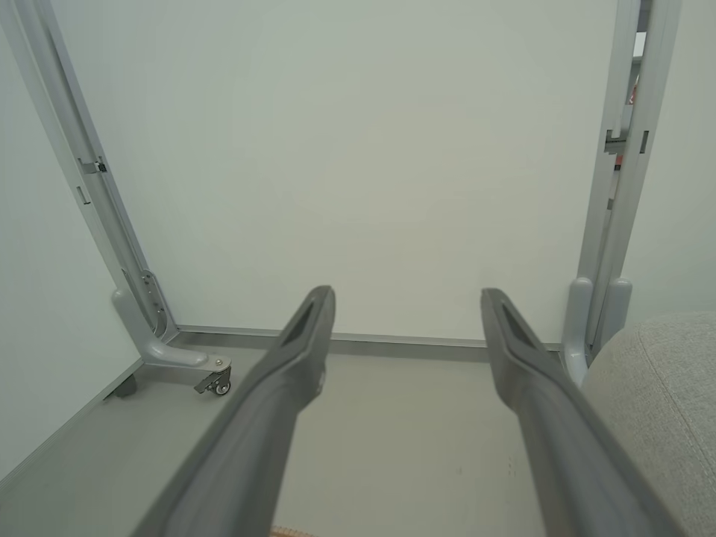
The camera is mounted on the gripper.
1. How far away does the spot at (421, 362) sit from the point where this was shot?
31.3 inches.
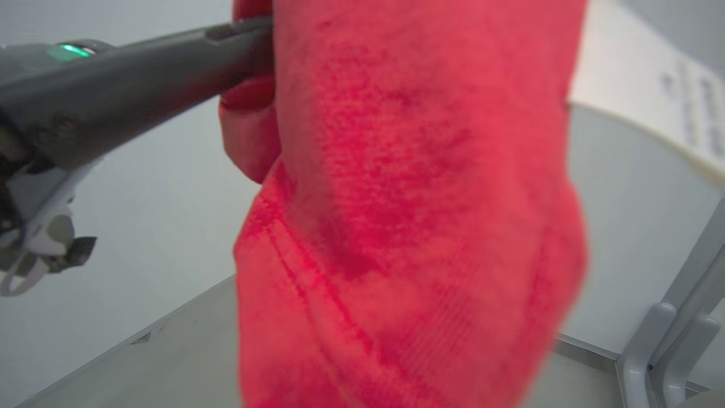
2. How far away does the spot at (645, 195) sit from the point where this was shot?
16.9 inches.
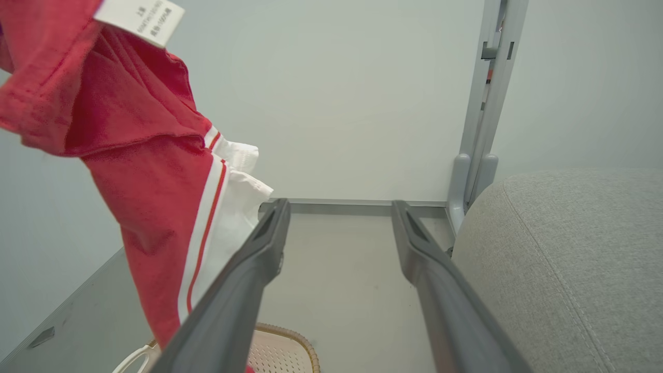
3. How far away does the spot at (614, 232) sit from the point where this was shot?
9.4 inches.
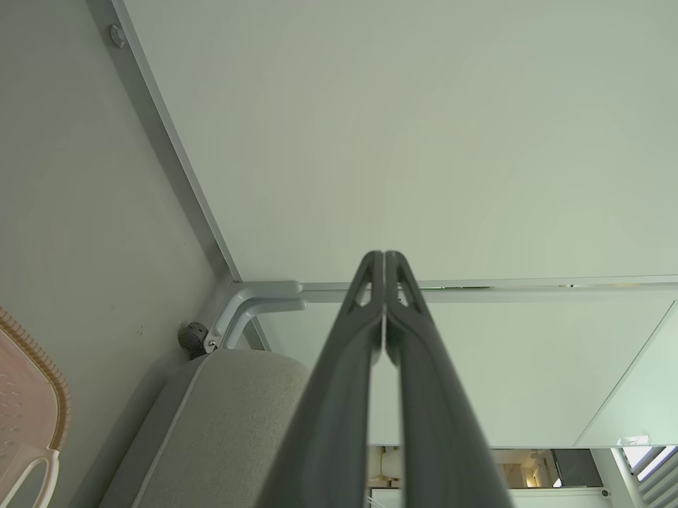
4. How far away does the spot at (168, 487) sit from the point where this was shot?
19.8 inches.
